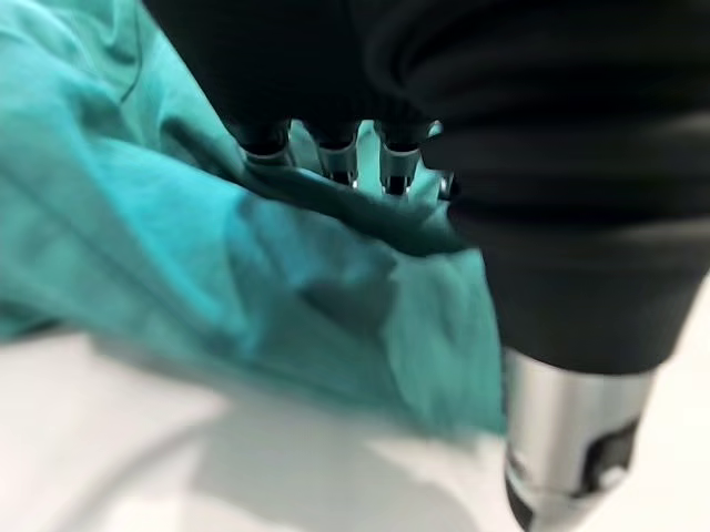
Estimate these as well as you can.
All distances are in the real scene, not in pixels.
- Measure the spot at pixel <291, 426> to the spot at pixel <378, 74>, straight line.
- roughly 3.9 inches
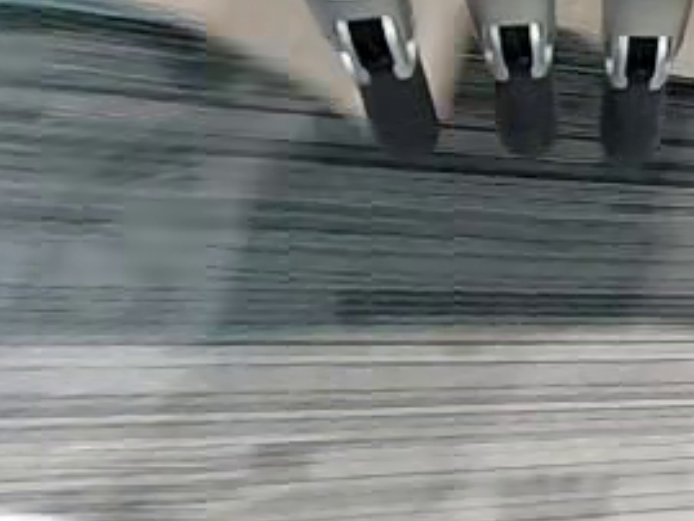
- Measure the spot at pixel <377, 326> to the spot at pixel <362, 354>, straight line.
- roughly 0.8 inches
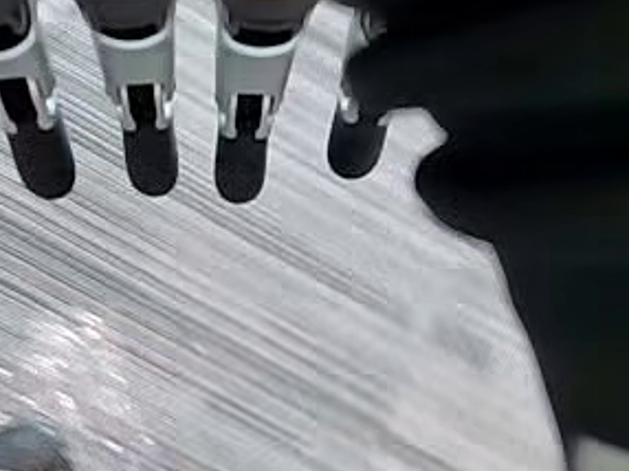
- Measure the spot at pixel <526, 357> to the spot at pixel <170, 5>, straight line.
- roughly 19.6 inches
